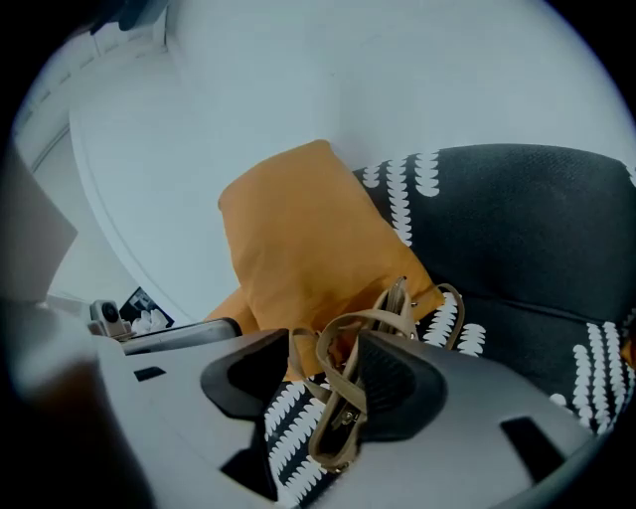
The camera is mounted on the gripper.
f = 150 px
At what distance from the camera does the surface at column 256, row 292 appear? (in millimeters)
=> 287 mm
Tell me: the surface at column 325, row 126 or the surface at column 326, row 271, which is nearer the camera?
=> The surface at column 326, row 271
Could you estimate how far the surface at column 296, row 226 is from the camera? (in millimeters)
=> 268 mm
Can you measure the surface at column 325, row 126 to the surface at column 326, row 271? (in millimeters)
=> 436 mm
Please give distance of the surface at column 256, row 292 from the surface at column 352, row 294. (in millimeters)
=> 187 mm
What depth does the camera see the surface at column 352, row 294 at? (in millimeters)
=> 256 mm
